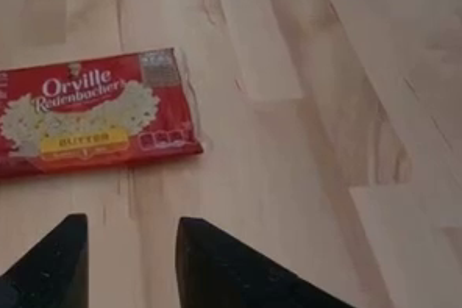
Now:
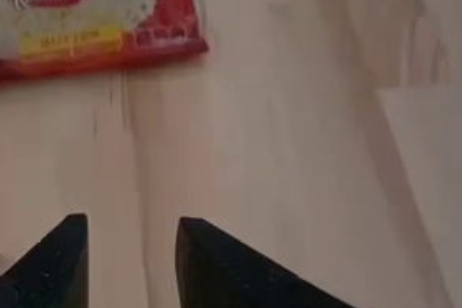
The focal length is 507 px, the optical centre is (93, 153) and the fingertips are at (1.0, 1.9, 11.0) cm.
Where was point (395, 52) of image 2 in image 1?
[363, 155]
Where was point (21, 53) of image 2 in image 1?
[41, 151]
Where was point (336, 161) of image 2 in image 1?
[315, 250]
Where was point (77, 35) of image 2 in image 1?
[90, 136]
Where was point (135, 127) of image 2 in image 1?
[139, 216]
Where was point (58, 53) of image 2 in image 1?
[73, 152]
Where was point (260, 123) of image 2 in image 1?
[248, 215]
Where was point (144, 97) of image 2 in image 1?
[147, 191]
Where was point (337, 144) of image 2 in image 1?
[316, 235]
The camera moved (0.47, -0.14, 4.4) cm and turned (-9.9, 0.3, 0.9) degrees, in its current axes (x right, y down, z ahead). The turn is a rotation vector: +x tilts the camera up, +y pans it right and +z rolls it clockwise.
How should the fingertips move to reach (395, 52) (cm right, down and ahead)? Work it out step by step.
Same point in image 1: (363, 155)
Lens distortion: small
Corrected for the turn = (363, 155) rotated by (9.9, -0.3, -0.9) degrees = (363, 62)
Disparity in x = 363 - 395 = -32 px
Pixels from centre = 363 - 93 = 270 px
Depth = (focal length * move right - pixels from centre * move ahead) / disparity = (507 * 0.47 - 270 * 4.4) / (-32) = (238.29 - 1188) / (-32) = -949.71 / (-32) = 29.7 cm
Right of the camera ~ 17.8 cm
Down from the camera ~ -6.0 cm
From the fingertips = (right, down, depth) - fingertips = (17.8, -6.0, 29.7) - (1.0, 1.9, 11.0) = (16.8, -7.9, 18.7) cm
If I closed now, would that point be between the fingertips? no
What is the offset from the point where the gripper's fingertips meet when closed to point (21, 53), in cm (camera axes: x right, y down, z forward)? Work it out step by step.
Same point in image 1: (41, 151)
Lens distortion: small
Corrected for the turn = (41, 151) rotated by (9.9, -0.3, -0.9) degrees = (37, 63)
Disparity in x = 37 - 21 = 16 px
Pixels from centre = 37 - 93 = -56 px
Depth = (focal length * move right - pixels from centre * move ahead) / disparity = (507 * 0.47 - (-56) * 4.4) / 16 = (238.29 - (-246.4)) / 16 = 484.69 / 16 = 30.3 cm
Right of the camera = (x - centre x) * depth / focal length = (21 - 93) * 30.3 / 507 = -4.3 cm
Down from the camera = (y - centre y) * depth / focal length = (53 - 153) * 30.3 / 507 = -6.0 cm
From the fingertips = (right, down, depth) - fingertips = (-4.3, -6.0, 30.3) - (1.0, 1.9, 11.0) = (-5.3, -7.9, 19.3) cm
If I closed now, would that point be between the fingertips? no
